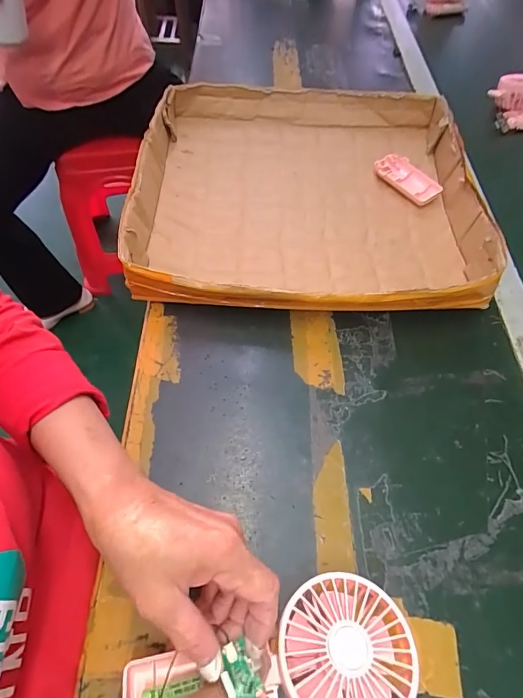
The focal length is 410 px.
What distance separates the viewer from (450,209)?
53.4 centimetres

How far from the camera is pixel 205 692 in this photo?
0.783 feet

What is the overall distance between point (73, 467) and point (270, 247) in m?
0.329

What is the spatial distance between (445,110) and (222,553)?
0.593 meters

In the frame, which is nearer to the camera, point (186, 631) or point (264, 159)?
point (186, 631)

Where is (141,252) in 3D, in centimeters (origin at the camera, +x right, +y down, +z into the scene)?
(-13.3, -10.6, 45.0)

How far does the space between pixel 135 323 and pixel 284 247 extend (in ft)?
2.788

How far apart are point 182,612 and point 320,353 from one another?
0.266 meters

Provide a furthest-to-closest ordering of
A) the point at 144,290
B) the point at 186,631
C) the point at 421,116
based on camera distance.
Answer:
the point at 421,116 → the point at 144,290 → the point at 186,631

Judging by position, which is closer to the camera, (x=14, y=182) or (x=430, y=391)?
(x=430, y=391)

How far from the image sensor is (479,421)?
396mm

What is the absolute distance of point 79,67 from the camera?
804mm

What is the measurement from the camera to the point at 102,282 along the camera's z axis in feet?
4.099

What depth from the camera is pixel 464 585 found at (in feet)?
1.058

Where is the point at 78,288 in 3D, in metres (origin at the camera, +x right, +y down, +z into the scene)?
(-0.526, -0.173, 1.170)

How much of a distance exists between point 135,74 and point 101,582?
1.002 meters

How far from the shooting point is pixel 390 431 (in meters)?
0.388

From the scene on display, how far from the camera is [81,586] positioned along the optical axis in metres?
0.315

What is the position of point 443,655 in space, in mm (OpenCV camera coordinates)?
(134, 226, 299)

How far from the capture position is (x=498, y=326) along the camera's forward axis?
44.9 centimetres

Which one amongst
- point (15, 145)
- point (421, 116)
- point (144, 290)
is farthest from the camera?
point (15, 145)

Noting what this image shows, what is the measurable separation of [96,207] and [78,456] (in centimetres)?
135.1

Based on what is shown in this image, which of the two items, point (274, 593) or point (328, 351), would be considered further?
point (328, 351)
